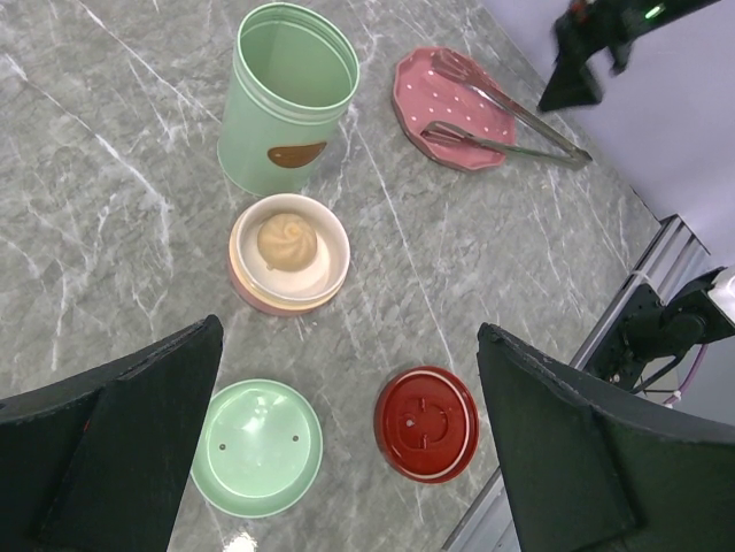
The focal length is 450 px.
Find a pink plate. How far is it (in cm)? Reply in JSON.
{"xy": [425, 98], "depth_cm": 61.6}
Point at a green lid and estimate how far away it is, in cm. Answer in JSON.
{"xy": [258, 449], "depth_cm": 40.2}
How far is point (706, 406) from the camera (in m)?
0.664
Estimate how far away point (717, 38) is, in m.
0.613
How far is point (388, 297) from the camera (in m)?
0.511
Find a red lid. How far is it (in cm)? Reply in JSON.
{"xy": [427, 436], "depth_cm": 47.1}
